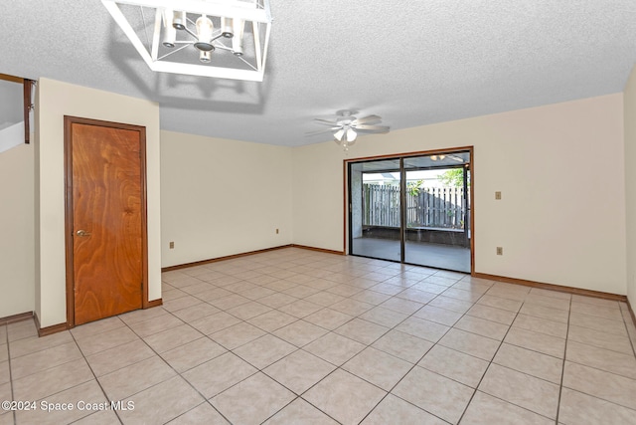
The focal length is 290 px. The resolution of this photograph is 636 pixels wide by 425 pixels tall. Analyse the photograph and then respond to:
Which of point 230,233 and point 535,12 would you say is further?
point 230,233

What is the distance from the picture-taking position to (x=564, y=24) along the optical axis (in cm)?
203

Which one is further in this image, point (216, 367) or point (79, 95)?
point (79, 95)

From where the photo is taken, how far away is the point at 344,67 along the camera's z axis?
2.69 m

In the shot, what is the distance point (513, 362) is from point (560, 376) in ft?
0.93

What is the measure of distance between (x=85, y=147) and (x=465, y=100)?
14.2ft

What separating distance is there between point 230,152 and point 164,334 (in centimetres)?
399

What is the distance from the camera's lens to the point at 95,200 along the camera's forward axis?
3080mm

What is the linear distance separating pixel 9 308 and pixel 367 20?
174 inches

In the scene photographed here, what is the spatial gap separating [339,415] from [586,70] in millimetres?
3690

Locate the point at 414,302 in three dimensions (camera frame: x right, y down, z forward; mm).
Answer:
(1178, 1087, 3553)

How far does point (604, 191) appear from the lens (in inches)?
139

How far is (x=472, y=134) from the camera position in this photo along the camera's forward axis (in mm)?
4488

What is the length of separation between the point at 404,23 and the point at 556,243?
11.7ft

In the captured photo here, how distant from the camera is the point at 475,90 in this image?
329 cm

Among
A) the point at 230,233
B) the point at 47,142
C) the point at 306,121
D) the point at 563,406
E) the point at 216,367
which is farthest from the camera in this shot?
the point at 230,233

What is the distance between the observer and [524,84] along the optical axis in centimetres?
312

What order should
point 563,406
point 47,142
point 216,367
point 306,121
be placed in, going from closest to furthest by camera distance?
point 563,406, point 216,367, point 47,142, point 306,121

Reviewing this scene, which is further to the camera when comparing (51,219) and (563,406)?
(51,219)

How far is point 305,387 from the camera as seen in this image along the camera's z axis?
2.01 metres

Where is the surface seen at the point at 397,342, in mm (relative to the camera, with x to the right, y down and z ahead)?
(700, 1154, 2590)

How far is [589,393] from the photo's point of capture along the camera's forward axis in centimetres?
192

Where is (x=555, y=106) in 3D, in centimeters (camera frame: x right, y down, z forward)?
(308, -137, 380)
